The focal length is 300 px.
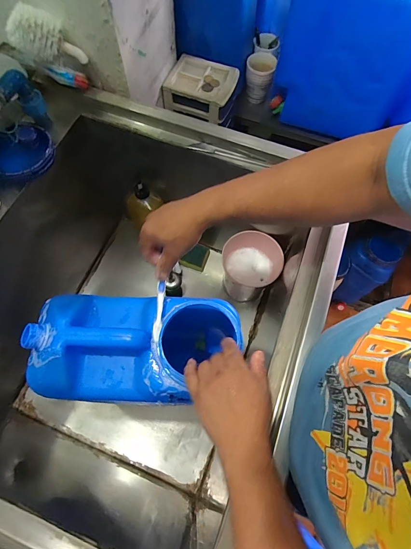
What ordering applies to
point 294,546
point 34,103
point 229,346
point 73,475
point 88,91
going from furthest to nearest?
1. point 73,475
2. point 88,91
3. point 34,103
4. point 229,346
5. point 294,546

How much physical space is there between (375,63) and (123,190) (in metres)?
0.699

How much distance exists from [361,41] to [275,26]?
0.378 metres

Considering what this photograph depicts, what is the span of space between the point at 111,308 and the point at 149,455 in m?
0.457

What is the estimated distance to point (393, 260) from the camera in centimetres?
100.8

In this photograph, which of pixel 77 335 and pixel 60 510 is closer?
pixel 77 335

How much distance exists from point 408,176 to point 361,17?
58.3cm

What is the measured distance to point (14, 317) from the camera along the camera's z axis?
2.854 ft

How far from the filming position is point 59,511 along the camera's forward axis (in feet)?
2.153

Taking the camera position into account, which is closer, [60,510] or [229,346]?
[229,346]

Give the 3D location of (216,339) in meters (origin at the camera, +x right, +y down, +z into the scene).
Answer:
(0.025, 0.151, 0.695)

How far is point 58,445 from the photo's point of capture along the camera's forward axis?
0.731 metres

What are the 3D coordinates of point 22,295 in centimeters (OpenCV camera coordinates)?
(-54.5, 6.1, 88.6)

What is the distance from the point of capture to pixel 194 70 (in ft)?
2.571

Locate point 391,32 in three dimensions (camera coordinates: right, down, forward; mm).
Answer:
(398, -517, 638)

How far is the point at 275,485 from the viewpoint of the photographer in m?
0.293

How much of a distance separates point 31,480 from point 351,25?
1.234 m

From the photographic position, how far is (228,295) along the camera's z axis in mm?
884

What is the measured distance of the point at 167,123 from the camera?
58.8 cm

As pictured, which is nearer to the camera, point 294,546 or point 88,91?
point 294,546

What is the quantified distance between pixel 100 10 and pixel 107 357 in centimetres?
56.2

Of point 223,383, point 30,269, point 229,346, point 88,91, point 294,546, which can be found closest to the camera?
point 294,546

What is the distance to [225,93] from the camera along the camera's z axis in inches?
29.10
